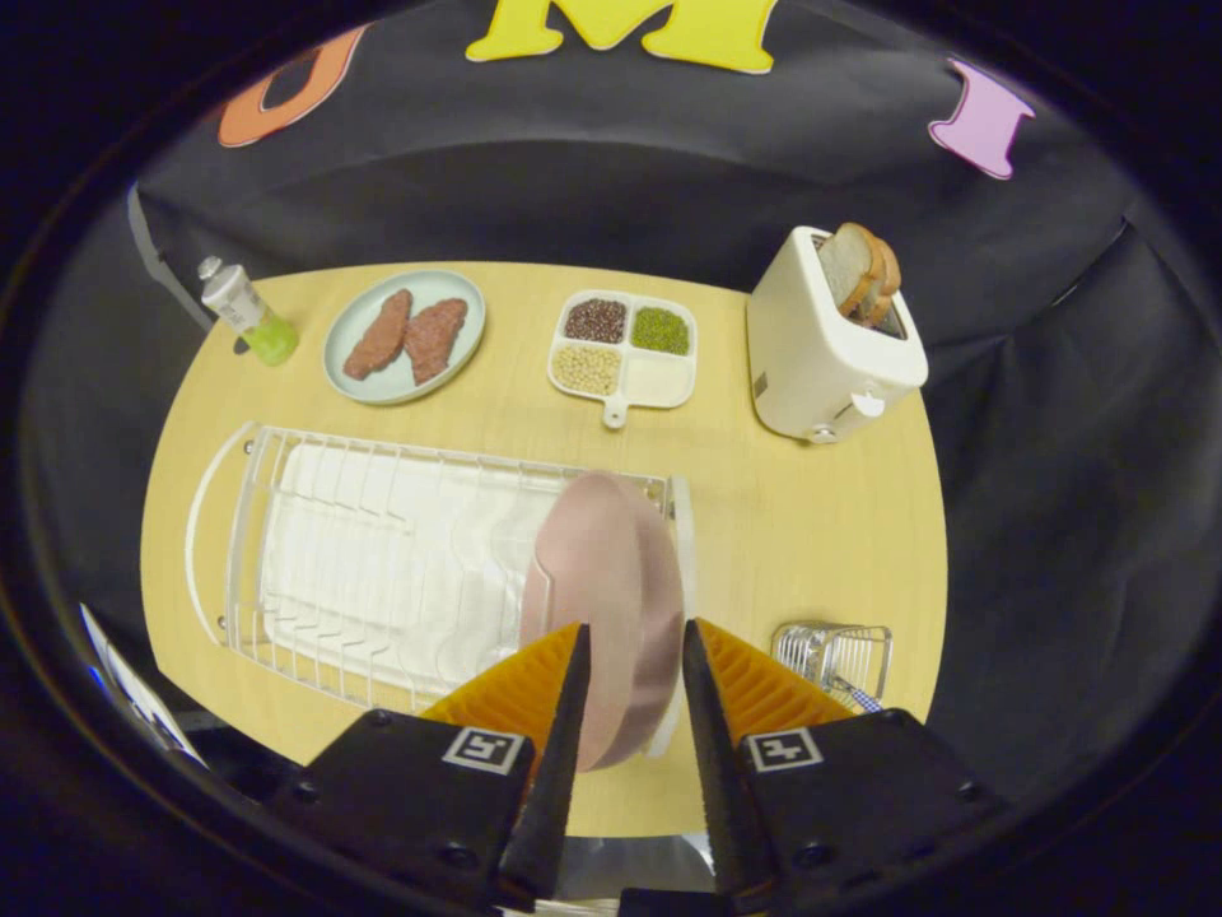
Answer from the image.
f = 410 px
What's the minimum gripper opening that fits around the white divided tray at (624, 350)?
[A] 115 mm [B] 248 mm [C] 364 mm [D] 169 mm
[D]
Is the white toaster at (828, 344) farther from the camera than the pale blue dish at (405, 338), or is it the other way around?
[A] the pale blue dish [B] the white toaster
[A]
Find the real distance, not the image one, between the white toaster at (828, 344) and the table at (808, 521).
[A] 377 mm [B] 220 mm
[B]
